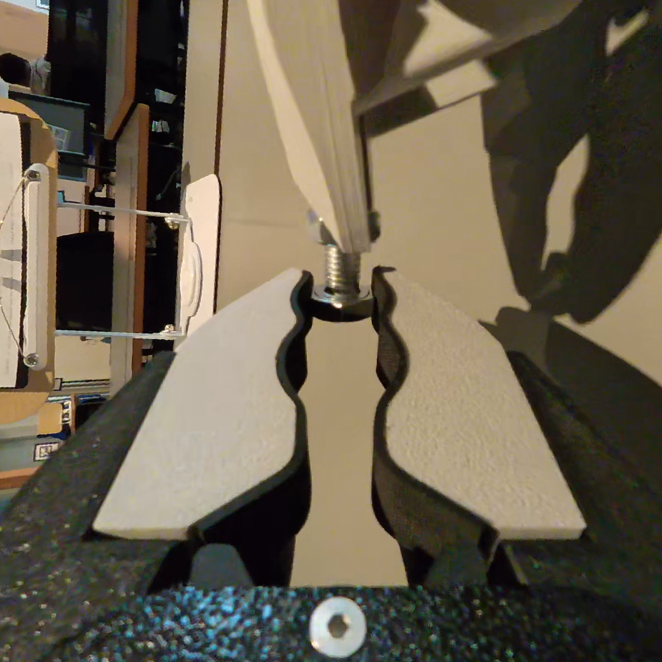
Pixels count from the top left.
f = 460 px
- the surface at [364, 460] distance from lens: 0.242 metres
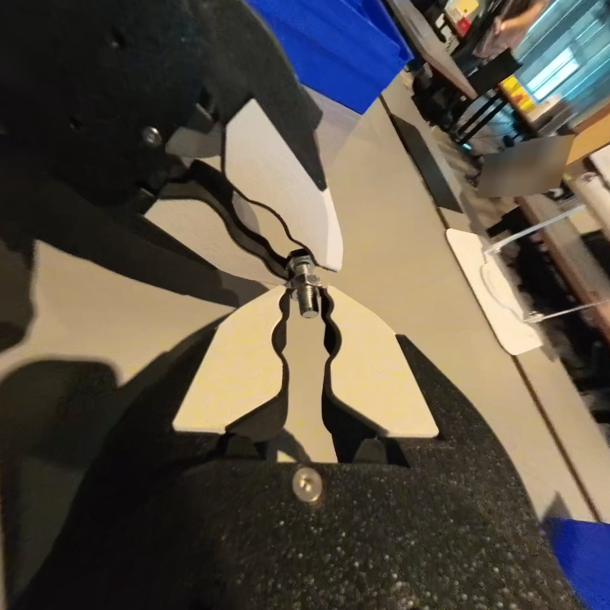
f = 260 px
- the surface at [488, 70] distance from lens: 2.263 metres
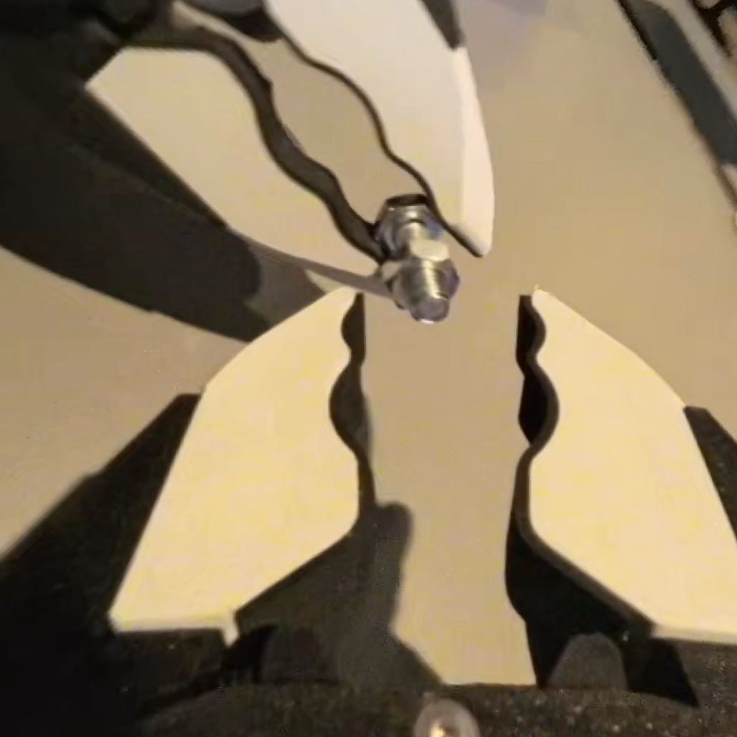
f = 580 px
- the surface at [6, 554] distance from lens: 0.157 metres
